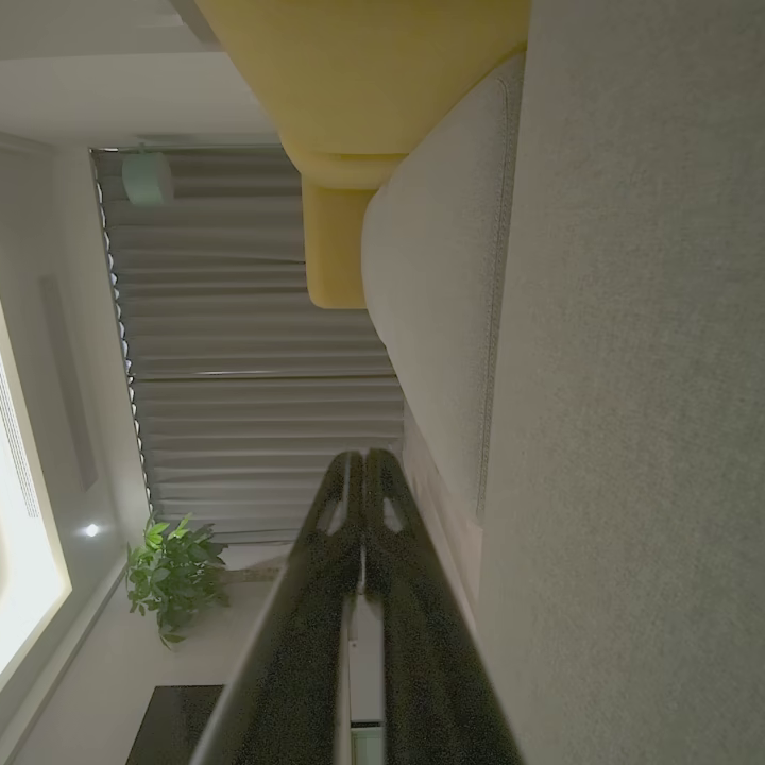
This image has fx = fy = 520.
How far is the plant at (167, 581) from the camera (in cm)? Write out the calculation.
Actual size ≈ 60.0 cm
Edge pixels: (126, 584), (219, 579)
Apparent size = √((219 − 126)² + (584 − 579)²) = 93 px
Depth = focal length × actual size ÷ apparent size = 520 × 60.0 ÷ 93 = 335.5 cm
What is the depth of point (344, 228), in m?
2.712
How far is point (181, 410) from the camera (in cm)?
396.6
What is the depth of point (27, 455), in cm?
305.8
